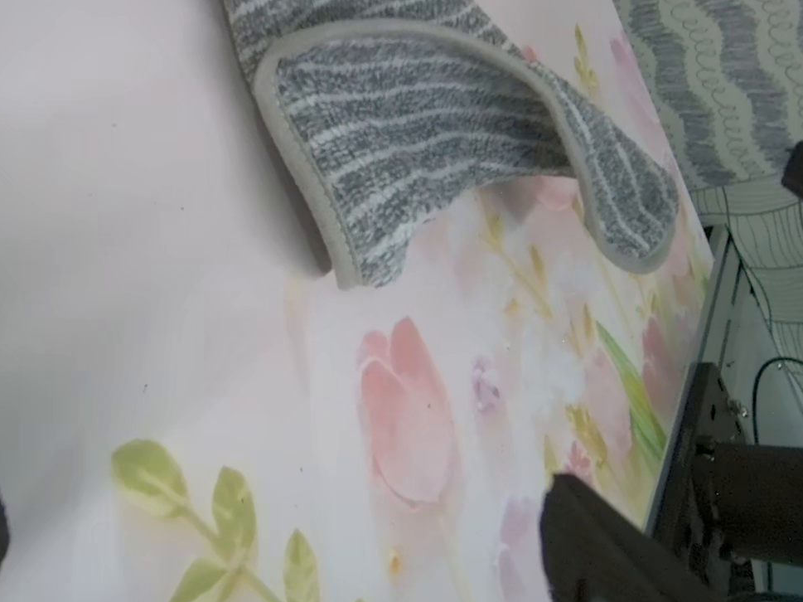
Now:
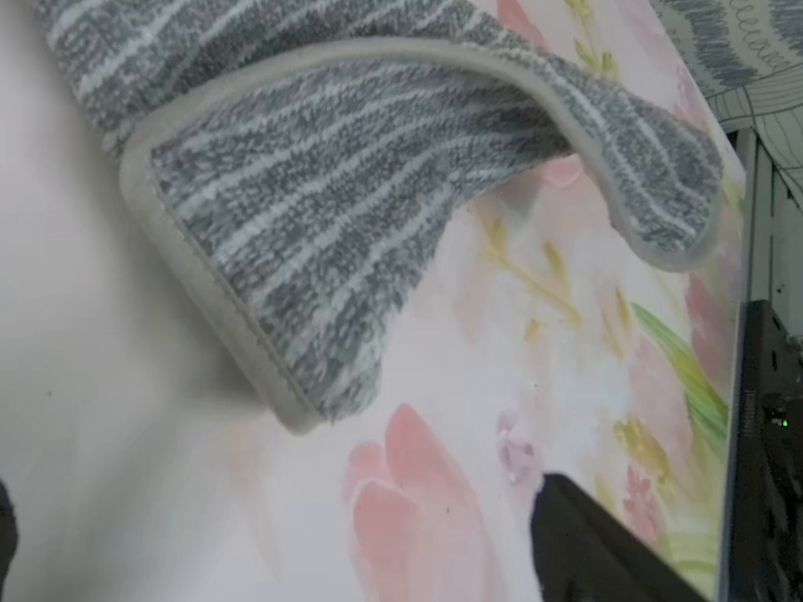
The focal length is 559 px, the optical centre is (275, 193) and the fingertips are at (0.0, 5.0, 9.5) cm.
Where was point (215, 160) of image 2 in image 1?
[316, 82]
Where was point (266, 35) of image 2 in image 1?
[355, 15]
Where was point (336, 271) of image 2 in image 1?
[388, 174]
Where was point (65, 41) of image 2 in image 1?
out of view
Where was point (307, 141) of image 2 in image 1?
[374, 93]
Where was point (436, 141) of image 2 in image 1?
[462, 128]
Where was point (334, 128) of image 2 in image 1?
[393, 91]
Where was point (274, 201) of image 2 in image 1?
[351, 120]
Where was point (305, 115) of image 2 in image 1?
[376, 74]
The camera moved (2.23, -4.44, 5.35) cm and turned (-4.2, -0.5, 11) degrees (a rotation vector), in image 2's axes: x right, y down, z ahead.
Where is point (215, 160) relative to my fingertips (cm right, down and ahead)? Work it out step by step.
Same point in image 1: (316, 82)
Lens distortion: small
With the camera's turn undone = (316, 82) rotated by (4.2, 0.5, -11) degrees = (295, 32)
Disparity in y = 32 - 160 = -128 px
Pixels from centre = 32 - 193 = -161 px
Depth = (focal length · move down - pixels from centre · move ahead) / disparity = (559 · (-4.44) - (-161) · 5.35) / (-128) = (-2481.96 - (-861.35)) / (-128) = -1620.61 / (-128) = 12.7 cm
Right of the camera = (x - centre x) · depth / focal length = (215 - 275) · 12.7 / 559 = -1.4 cm
Down from the camera = (y - centre y) · depth / focal length = (160 - 193) · 12.7 / 559 = -0.7 cm
Offset = (right, down, depth) - fingertips = (-1.4, -0.7, 12.7) - (0.0, 5.0, 9.5) = (-1.4, -5.7, 3.2) cm
Between the fingers? no
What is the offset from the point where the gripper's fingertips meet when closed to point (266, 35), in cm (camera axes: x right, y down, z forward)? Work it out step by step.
Same point in image 1: (355, 15)
Lens distortion: small, but non-square pixels can throw off triangulation
Depth ≈ 14.6 cm
Right of the camera ≈ -0.2 cm
Down from the camera ≈ -3.9 cm
Offset = (right, down, depth) - fingertips = (-0.2, -3.9, 14.6) - (0.0, 5.0, 9.5) = (-0.2, -8.9, 5.1) cm
Between the fingers? no
